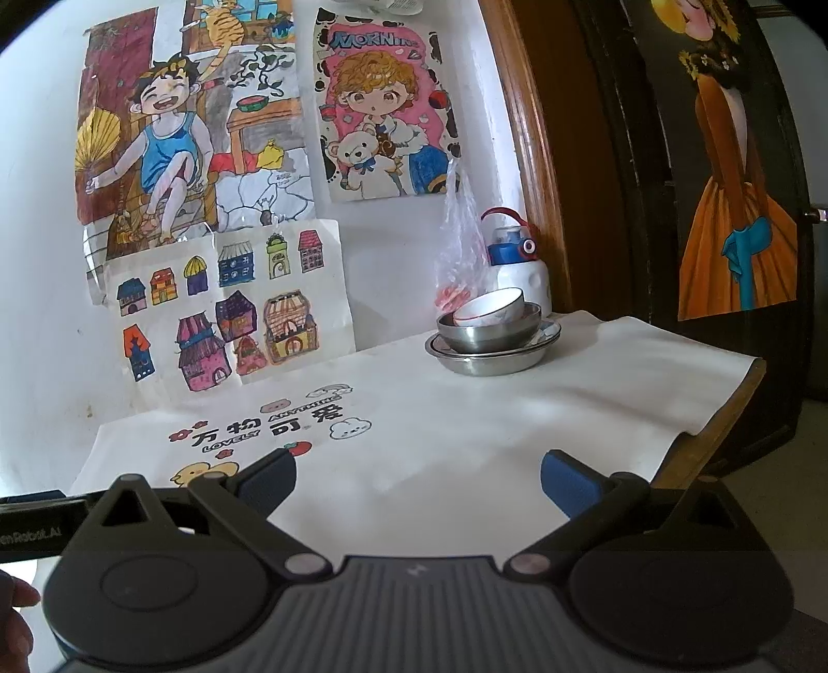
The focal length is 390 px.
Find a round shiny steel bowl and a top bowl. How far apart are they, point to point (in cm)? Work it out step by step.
Round shiny steel bowl: at (513, 335), depth ≈ 41.6 cm
Top bowl: at (504, 309), depth ≈ 41.9 cm
Gap across the image ≈ 2.9 cm
Depth gap = 41.9 - 41.6 = 0.3 cm
Total distance = √(gap across the image² + depth gap²) = √(2.9² + 0.3²) = 2.9 cm
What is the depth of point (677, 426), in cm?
23.6
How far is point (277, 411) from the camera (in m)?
0.427
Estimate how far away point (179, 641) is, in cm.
3.3
